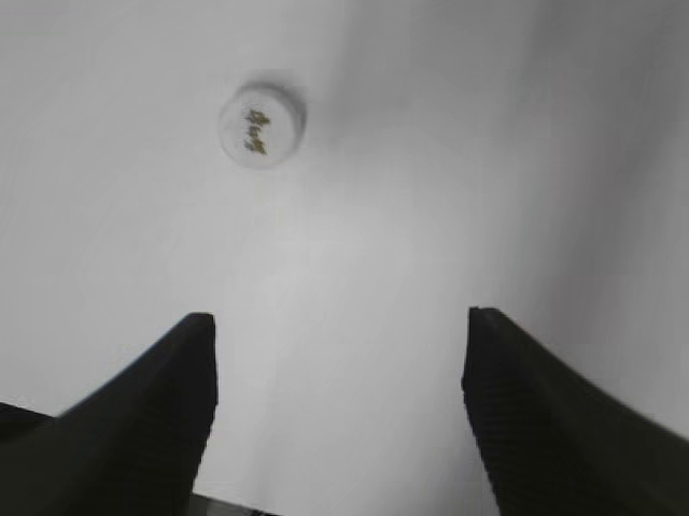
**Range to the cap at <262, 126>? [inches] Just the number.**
7.2

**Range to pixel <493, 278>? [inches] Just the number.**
8.0

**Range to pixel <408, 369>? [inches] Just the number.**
8.8

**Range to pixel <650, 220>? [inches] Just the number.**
7.3

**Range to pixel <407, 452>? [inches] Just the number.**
9.5

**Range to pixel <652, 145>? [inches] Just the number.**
6.9

